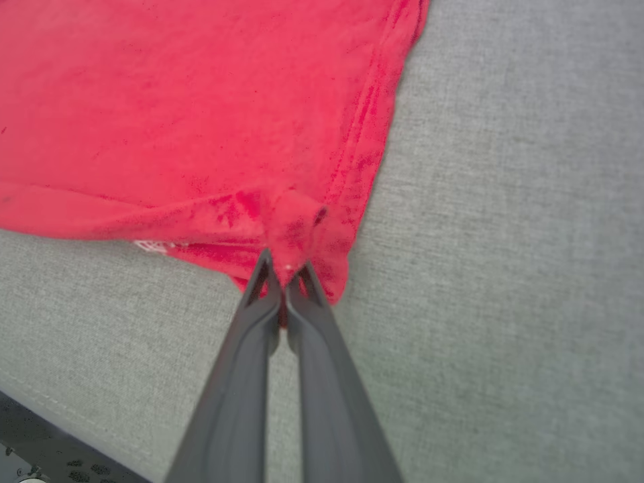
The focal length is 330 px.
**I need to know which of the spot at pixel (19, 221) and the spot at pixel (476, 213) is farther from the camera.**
the spot at pixel (19, 221)

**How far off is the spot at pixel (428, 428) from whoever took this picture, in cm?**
11.9 cm

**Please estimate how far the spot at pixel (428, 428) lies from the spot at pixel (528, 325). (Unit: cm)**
5.1 cm

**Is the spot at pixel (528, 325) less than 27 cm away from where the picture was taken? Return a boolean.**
true

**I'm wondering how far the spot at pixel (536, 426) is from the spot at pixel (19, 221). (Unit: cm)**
25.4 cm

